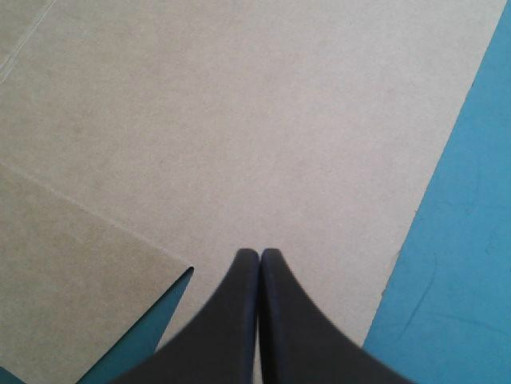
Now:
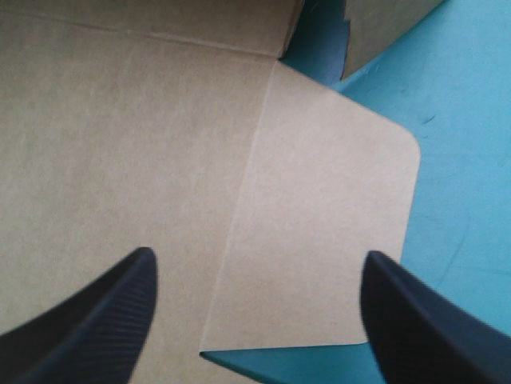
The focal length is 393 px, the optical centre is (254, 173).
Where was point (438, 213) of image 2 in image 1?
[403, 256]
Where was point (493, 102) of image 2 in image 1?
[459, 151]
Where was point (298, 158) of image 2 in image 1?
[269, 190]
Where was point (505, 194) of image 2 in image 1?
[467, 242]
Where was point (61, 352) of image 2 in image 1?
on the gripper
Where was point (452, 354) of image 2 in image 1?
on the gripper
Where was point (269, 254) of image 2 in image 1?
hidden
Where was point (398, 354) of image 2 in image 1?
on the gripper
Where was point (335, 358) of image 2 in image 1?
out of view
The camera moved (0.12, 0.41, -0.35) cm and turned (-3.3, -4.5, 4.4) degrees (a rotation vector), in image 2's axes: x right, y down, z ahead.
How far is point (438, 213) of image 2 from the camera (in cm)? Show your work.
Match in image 1: (403, 256)
Lens distortion: small
Corrected for the turn = (403, 256) rotated by (3.3, 4.5, -4.4) degrees = (443, 222)
Shift in y = 222 - 213 = 9 px, too small to triangulate
Depth: about 22.4 cm
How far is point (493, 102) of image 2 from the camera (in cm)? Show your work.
Match in image 1: (459, 151)
Lens distortion: small
Corrected for the turn = (459, 151) rotated by (3.3, 4.5, -4.4) degrees = (498, 109)
Shift in y = 109 - 102 = 7 px, too small to triangulate
Depth: about 23.0 cm
